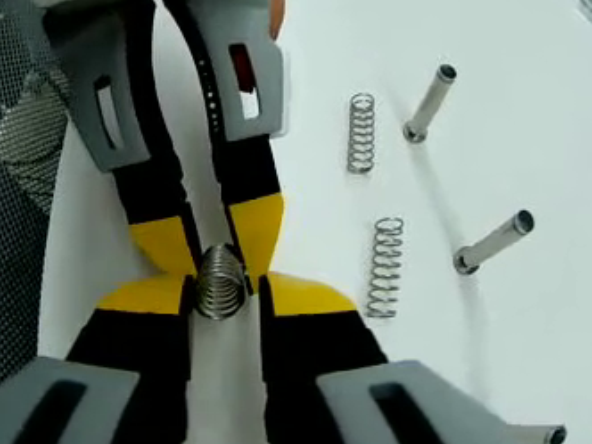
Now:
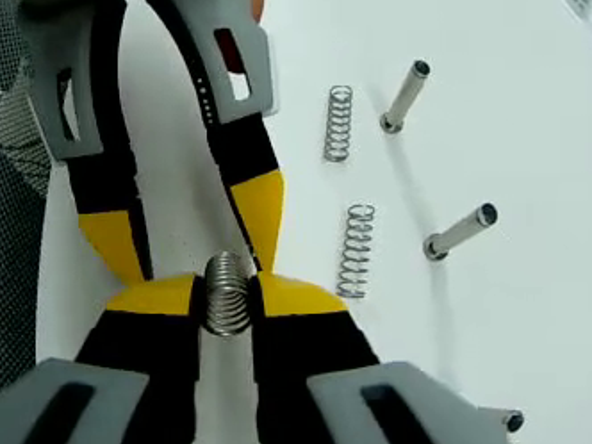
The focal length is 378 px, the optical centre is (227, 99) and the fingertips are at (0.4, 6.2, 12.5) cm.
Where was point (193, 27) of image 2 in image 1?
[209, 42]
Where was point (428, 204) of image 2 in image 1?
[457, 215]
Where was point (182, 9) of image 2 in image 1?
[201, 23]
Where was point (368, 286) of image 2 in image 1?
[398, 304]
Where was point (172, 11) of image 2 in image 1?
[191, 24]
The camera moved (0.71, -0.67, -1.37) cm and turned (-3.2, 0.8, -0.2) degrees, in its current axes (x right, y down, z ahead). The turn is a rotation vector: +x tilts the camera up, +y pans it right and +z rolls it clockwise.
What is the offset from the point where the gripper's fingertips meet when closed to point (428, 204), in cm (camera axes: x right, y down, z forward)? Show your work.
Same point in image 1: (457, 215)
Lens distortion: too large to triangulate
Estimated depth ≈ 20.2 cm
Right of the camera ≈ 12.3 cm
Down from the camera ≈ 6.4 cm
Offset = (right, down, depth) - fingertips = (12.3, 6.4, 20.2) - (0.4, 6.2, 12.5) = (11.9, 0.2, 7.7) cm
Between the fingers? no
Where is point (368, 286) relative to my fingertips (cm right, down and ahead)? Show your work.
Same point in image 1: (398, 304)
Lens distortion: too large to triangulate
Estimated depth ≈ 17.6 cm
Right of the camera ≈ 7.6 cm
Down from the camera ≈ 10.1 cm
Offset = (right, down, depth) - fingertips = (7.6, 10.1, 17.6) - (0.4, 6.2, 12.5) = (7.2, 3.9, 5.1) cm
Between the fingers? no
